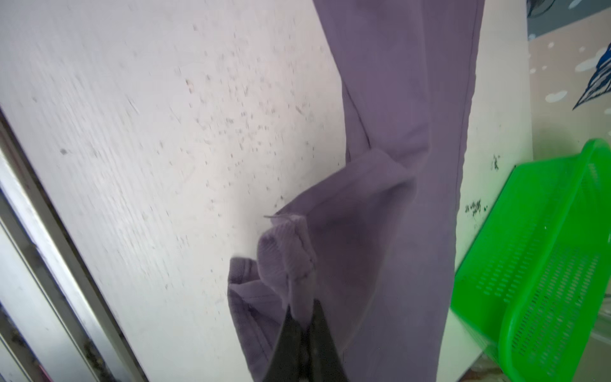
Distance of the white tabletop seen at (149, 165) from camera < 7.3 centimetres? nope
Judge whether pixel (504, 179) lies more than 70 centimetres away from the camera. nope
Please determine whether pixel (168, 53) is closer to the camera than pixel (501, 86). yep
For the log: distance between the white tabletop seen at (149, 165) and pixel (501, 86)? 54.0 centimetres
Estimate the camera's range to pixel (377, 120). 25.7 centimetres
